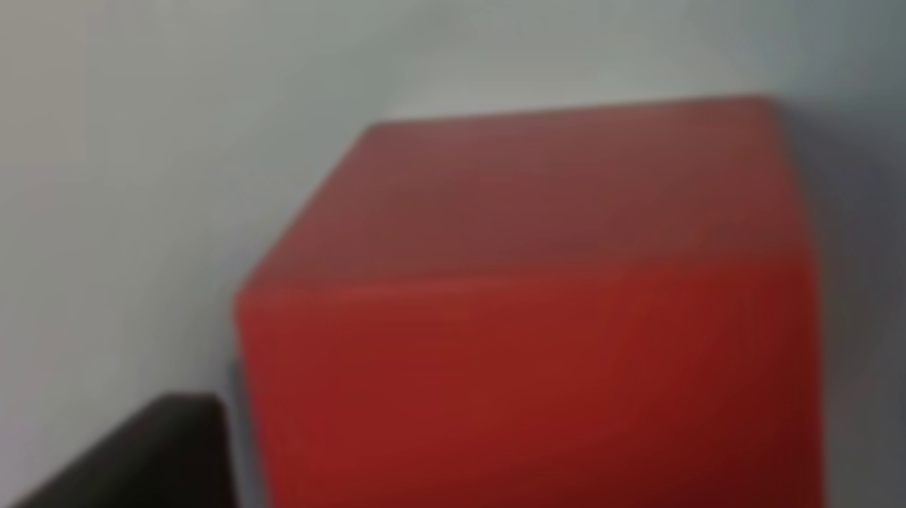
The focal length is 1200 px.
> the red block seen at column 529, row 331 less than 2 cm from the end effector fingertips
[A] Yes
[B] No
[B]
